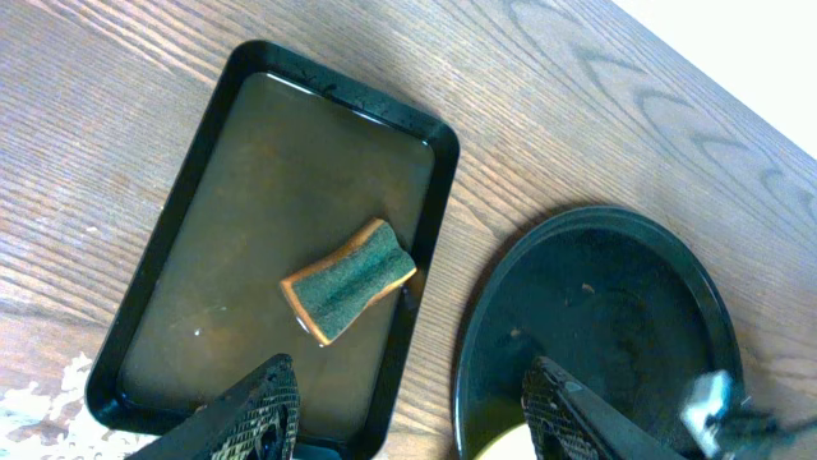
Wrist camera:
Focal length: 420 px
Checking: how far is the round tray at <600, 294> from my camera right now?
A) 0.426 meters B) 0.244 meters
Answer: A
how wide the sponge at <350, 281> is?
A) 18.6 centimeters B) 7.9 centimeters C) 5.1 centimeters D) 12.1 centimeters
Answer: C
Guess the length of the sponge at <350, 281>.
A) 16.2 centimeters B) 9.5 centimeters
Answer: B
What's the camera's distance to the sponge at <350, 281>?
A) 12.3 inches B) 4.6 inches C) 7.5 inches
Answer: A
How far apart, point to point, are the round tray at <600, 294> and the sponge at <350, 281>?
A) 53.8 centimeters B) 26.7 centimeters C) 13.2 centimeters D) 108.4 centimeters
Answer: B
